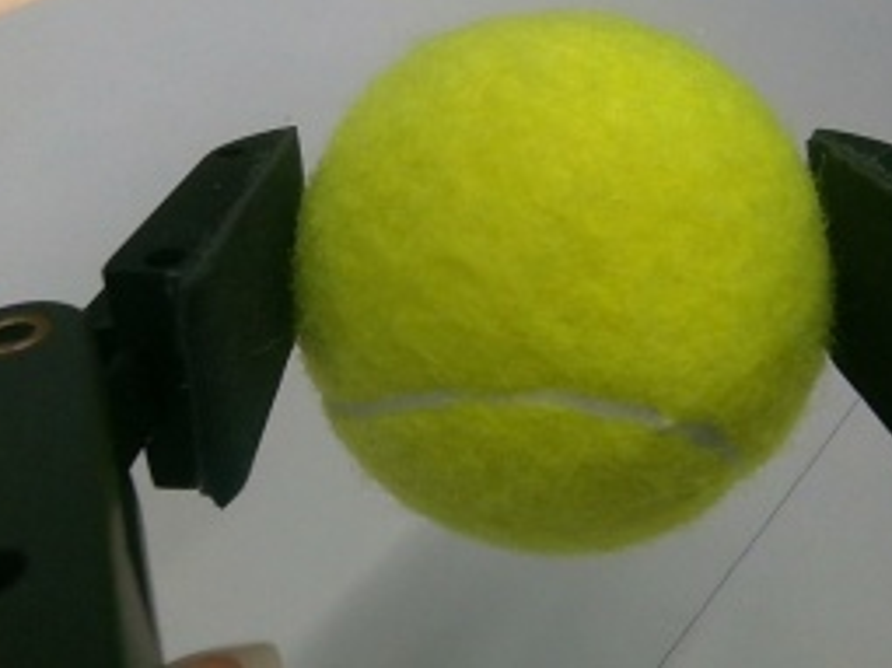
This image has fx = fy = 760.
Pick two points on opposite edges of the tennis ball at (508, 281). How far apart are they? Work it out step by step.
True span ≈ 6.1 cm
Endpoints: (299, 281), (827, 281)
Span in the image = 827 - 299 = 528 px
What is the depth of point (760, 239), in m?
0.078
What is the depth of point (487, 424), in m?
0.075
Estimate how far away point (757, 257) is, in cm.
7.8
